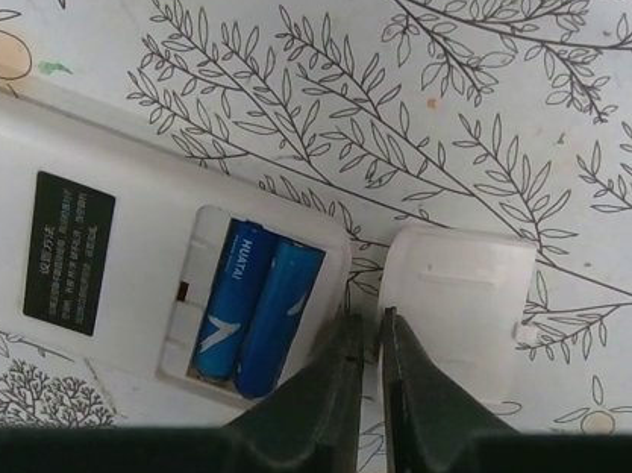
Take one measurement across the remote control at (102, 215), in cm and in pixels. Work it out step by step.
Real size ≈ 5.2 cm
Edge pixels: (56, 346), (130, 139)
Apparent size = √((130 - 56)² + (346 - 139)²) = 220 px
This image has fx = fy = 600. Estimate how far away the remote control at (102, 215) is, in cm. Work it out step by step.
Distance = focal length × real size / apparent size = 600 × 5.2 / 220 = 14.2 cm
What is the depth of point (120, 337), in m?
0.139
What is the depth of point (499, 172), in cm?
13.6
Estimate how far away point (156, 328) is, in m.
0.137
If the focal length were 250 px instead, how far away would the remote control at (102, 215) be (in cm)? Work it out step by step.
Distance = focal length × real size / apparent size = 250 × 5.2 / 220 = 5.9 cm
